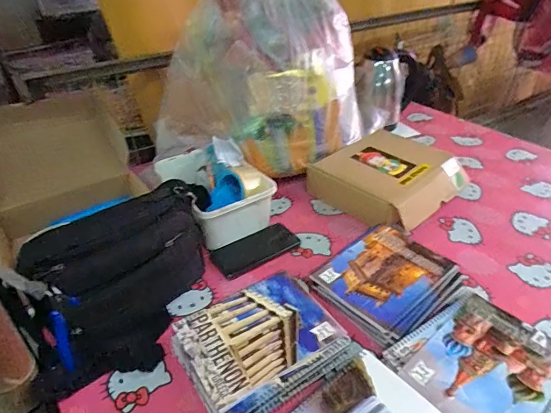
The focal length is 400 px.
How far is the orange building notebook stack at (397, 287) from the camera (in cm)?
65.2
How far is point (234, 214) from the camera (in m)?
0.718
